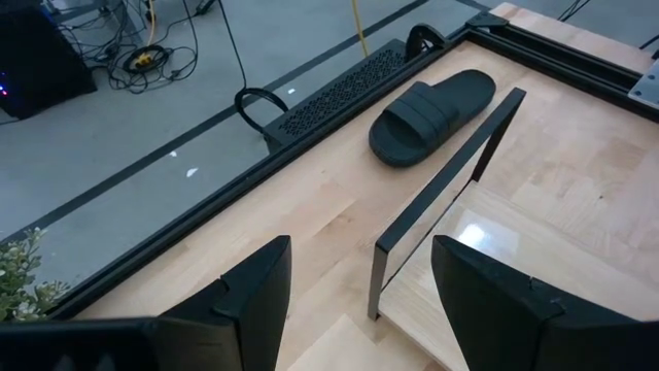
Prompt: If the gripper moves 9 inches in the direction it points, is it still short of the black slide located at <417, 123>, or not?
Response: Yes

Prompt: The black slide located at <417, 123>, relative to the gripper: left side or right side? Tell me briefly.
Response: Relative to my fingers, the black slide located at <417, 123> is on my right.

